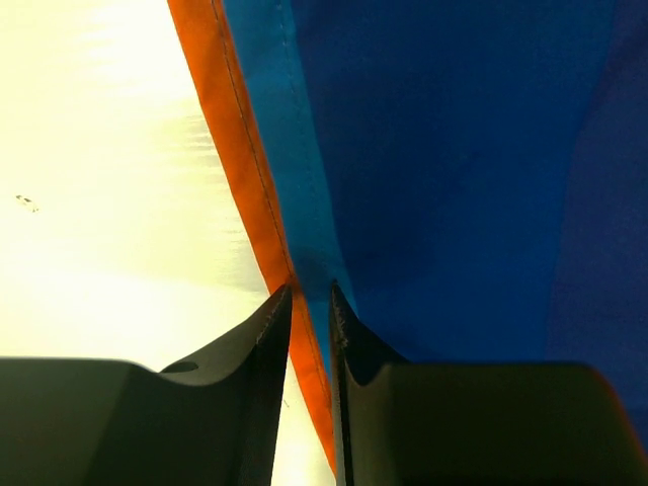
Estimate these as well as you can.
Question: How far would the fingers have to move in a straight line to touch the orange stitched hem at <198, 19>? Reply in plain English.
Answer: From the end effector fingertips to the orange stitched hem at <198, 19> it is 9.4 centimetres.

